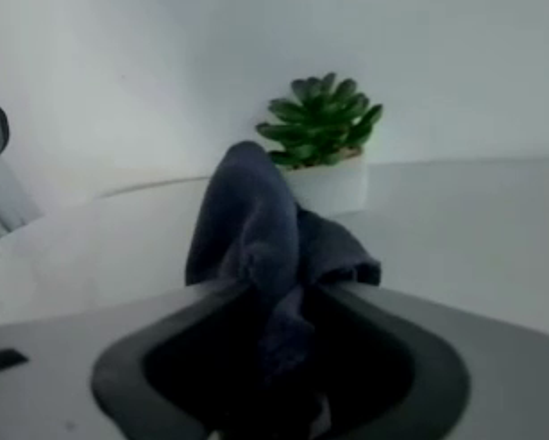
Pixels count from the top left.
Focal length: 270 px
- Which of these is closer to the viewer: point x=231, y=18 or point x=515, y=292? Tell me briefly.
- Of point x=515, y=292 and point x=231, y=18, the one nearer the lens is point x=515, y=292.
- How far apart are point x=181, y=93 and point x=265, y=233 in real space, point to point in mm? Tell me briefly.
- As the crow flies, point x=181, y=93 to point x=265, y=233 is 179 millimetres.
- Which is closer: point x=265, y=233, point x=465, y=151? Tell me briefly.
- Between point x=465, y=151 and point x=265, y=233, the nearer to the camera turns out to be point x=265, y=233.
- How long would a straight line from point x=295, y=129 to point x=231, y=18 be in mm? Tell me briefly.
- Measured point to point, point x=295, y=129 and point x=231, y=18 are 101 millimetres apart.
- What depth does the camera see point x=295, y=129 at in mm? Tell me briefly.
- The distance between the lens and point x=295, y=129 is 144 millimetres.
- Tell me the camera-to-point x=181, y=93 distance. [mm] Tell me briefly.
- The estimated depth of point x=181, y=93 from the camera is 221 millimetres.
